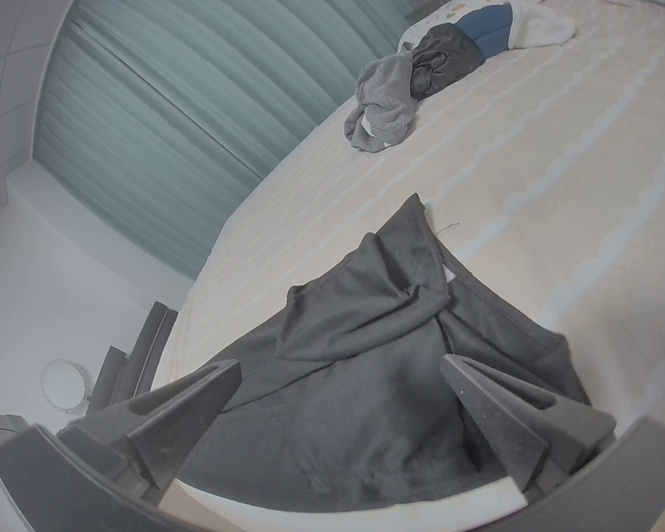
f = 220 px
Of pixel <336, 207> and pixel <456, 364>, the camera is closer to pixel <456, 364>.
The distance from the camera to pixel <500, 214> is 5.7 inches.
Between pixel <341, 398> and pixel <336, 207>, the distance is 10.9 inches.
